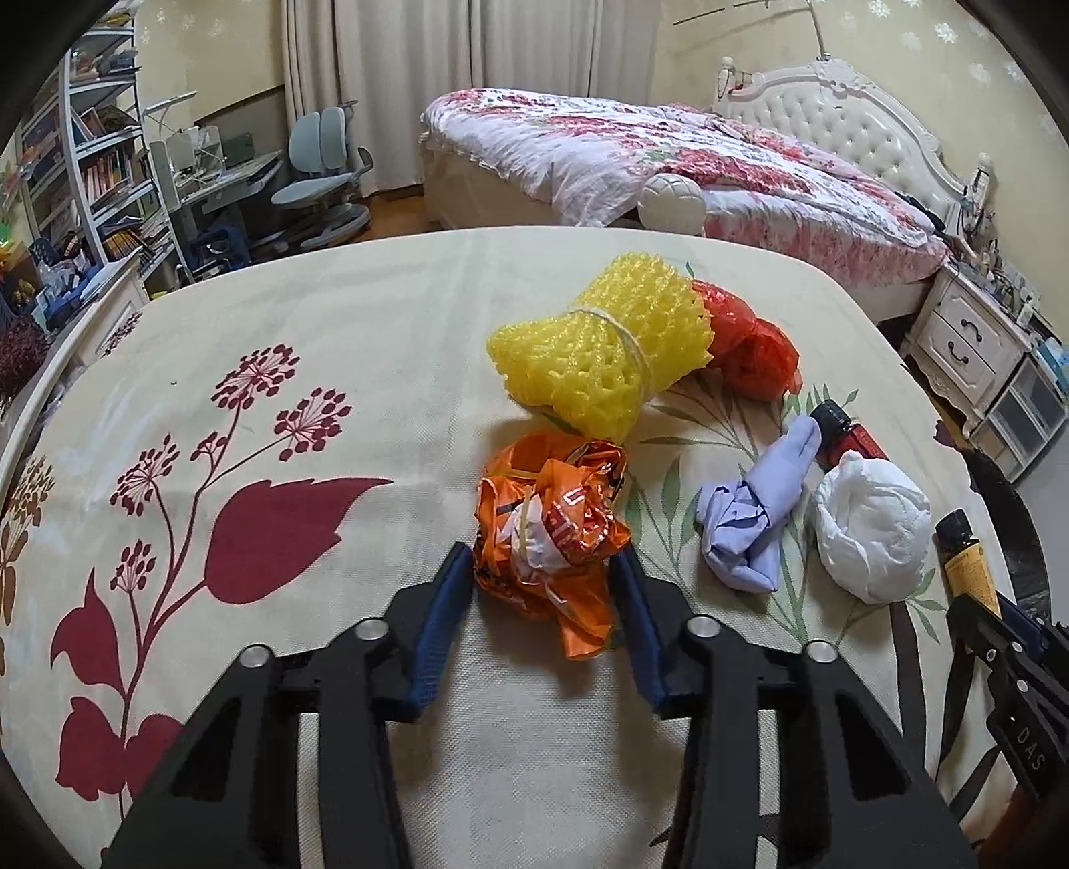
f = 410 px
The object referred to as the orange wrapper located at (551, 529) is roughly 56 mm long.
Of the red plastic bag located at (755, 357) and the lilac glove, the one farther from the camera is the red plastic bag.
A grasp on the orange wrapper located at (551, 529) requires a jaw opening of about 35 mm.
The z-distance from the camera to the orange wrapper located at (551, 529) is 93 mm.
